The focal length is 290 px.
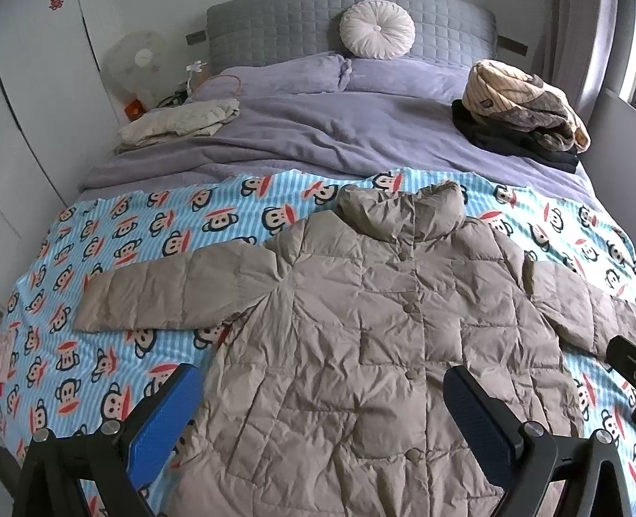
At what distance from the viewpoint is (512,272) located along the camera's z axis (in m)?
0.416

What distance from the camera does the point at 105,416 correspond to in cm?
31.7

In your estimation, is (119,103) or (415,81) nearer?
(415,81)

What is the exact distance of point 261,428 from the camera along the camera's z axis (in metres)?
0.311

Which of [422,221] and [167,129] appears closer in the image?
[422,221]

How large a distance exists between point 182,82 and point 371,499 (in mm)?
2220

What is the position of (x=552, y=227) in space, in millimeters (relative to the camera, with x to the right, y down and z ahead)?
(559, -89, 521)

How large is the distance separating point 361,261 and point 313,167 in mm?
322

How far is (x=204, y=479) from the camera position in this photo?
25.4 centimetres

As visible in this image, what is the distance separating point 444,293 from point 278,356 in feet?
0.885

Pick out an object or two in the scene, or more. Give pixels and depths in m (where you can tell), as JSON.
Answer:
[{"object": "headboard", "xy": [271, 25]}, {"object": "taupe puffer jacket", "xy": [364, 361], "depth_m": 0.355}, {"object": "monkey-print blanket", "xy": [131, 226], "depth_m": 0.620}]

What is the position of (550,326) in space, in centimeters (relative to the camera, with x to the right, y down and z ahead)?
(37.7, 10.1, 34.6)

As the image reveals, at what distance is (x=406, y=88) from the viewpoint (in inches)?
43.19

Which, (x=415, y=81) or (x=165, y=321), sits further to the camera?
(x=415, y=81)

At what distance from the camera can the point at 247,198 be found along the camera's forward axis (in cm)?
62.3

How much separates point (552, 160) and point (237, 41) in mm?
1668

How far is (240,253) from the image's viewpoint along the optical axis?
1.604 feet

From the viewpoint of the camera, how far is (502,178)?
0.597 m
